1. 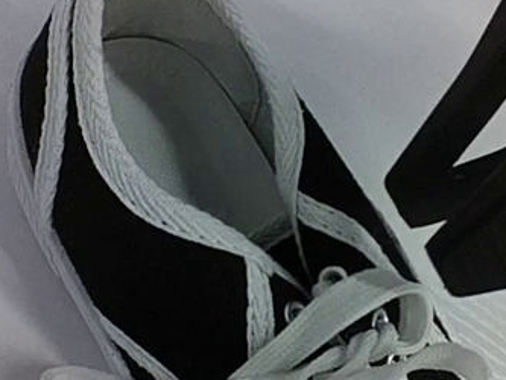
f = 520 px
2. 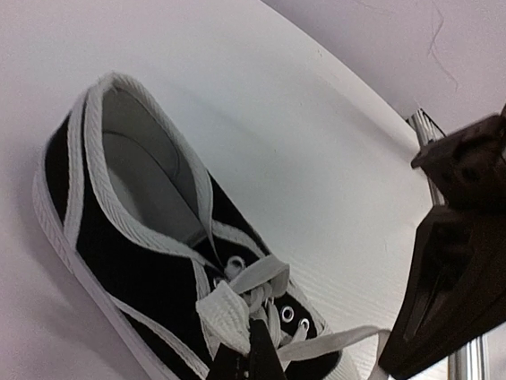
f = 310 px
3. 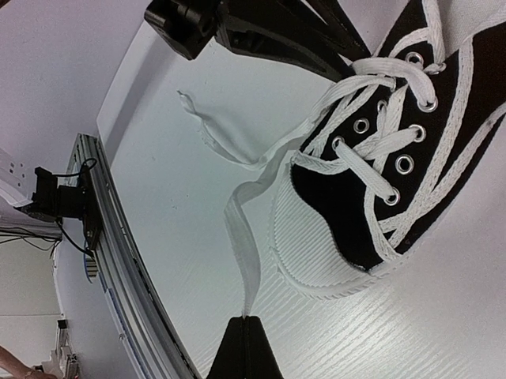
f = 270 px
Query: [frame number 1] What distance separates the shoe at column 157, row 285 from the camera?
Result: 11 cm
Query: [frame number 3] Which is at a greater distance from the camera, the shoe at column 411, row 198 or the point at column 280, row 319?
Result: The point at column 280, row 319
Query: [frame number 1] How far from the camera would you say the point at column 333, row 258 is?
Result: 12 cm
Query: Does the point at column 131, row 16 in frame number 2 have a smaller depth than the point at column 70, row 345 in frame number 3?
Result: Yes
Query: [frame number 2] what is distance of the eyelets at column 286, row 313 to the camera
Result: 15 cm
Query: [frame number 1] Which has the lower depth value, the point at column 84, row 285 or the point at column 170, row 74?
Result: The point at column 84, row 285
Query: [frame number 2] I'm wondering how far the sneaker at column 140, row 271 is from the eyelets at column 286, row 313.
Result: 8 cm
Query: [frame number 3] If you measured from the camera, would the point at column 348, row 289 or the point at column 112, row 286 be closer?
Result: The point at column 348, row 289
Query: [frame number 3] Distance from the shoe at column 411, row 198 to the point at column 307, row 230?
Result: 6 cm
